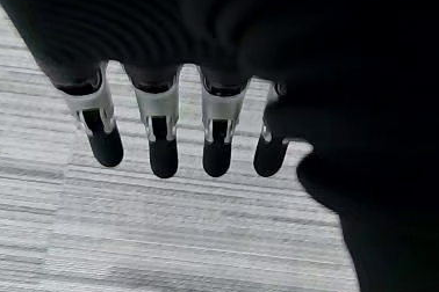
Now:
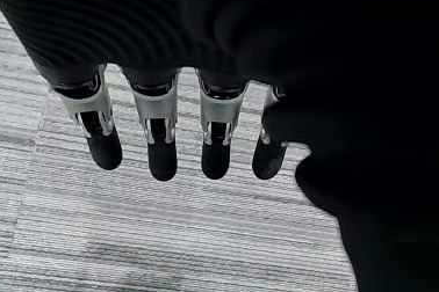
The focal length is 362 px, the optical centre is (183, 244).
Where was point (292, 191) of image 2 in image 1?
[310, 212]
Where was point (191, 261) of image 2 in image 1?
[211, 284]
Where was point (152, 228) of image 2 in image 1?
[173, 252]
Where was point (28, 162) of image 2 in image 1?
[58, 194]
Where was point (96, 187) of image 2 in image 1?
[120, 214]
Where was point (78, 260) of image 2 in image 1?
[103, 284]
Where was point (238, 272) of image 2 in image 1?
out of view
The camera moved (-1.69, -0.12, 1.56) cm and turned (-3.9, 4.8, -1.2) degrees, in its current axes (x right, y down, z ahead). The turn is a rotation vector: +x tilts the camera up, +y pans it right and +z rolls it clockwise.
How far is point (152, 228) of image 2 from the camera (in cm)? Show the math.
Match in image 1: (173, 252)
Lens distortion: small
Without the rotation = (173, 252) rotated by (3.9, -4.8, 1.2) degrees = (143, 227)
Disparity in x = 143 - 152 = -9 px, too small to triangulate
Estimated depth ≈ 57.0 cm
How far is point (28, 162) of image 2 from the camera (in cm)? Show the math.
Match in image 1: (58, 194)
Lens distortion: small
Without the rotation = (58, 194) rotated by (3.9, -4.8, 1.2) degrees = (23, 163)
Disparity in x = 23 - 28 = -5 px, too small to triangulate
Estimated depth ≈ 57.2 cm
